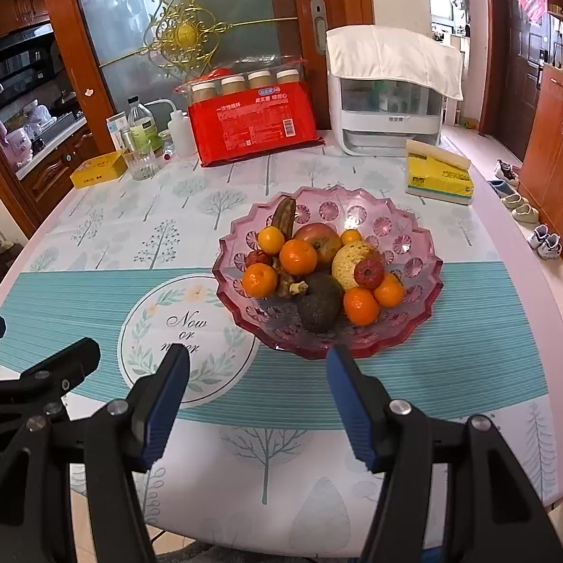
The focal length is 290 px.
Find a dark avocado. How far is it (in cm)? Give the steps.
Position in the image: (319, 302)
Edges: (295, 301), (342, 304)
Apparent size = √((342 - 295)² + (304 - 301)²) = 47 px
Physical size ≈ 5.2 cm
Distance = focal length × physical size / apparent size = 290 × 5.2 / 47 = 32.1 cm
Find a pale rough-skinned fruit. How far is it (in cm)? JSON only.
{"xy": [347, 263], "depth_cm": 33.4}
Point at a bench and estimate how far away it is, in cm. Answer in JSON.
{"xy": [472, 350], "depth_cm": 28.7}
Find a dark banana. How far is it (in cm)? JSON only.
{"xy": [284, 215], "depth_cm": 37.6}
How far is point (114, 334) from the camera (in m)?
0.393
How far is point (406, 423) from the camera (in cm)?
6.9
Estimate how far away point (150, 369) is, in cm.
34.8
